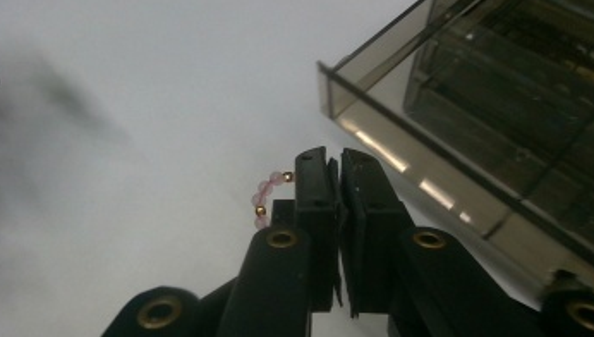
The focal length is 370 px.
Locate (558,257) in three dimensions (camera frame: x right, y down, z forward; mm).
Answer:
(70, 24, 100)

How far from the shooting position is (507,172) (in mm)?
202

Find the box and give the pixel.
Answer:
(534,128)

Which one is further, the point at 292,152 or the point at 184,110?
the point at 184,110

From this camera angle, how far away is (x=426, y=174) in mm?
127

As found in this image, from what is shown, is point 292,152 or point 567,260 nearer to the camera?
point 567,260

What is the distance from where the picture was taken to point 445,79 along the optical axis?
0.19 meters

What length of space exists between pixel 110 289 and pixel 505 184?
8.70 inches

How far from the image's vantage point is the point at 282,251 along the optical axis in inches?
2.68

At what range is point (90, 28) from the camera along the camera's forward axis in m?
0.30

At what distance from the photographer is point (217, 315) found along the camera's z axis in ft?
0.21

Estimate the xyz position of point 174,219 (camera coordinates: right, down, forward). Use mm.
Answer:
(-70, 29, 212)

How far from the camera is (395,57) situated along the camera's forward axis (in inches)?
6.26

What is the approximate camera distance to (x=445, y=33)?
0.18 metres

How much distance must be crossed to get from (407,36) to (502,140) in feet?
0.26

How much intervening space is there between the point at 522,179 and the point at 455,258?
0.527ft

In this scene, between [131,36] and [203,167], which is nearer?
[203,167]

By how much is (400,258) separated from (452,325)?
18 millimetres
